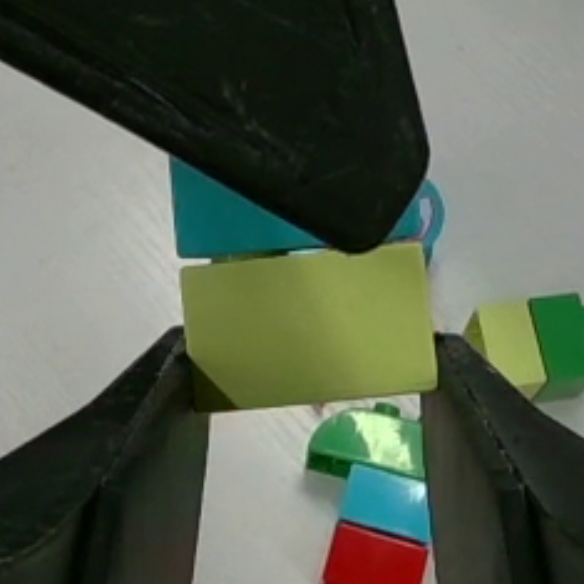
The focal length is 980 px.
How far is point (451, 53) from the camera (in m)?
0.439
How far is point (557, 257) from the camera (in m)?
0.397
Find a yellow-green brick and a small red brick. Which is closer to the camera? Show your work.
Yellow-green brick: at (301, 329), depth ~ 12.3 cm
Small red brick: at (374, 567), depth ~ 31.4 cm
Comparison: 12.3 < 31.4
Closer: yellow-green brick
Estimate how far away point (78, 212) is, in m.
0.398
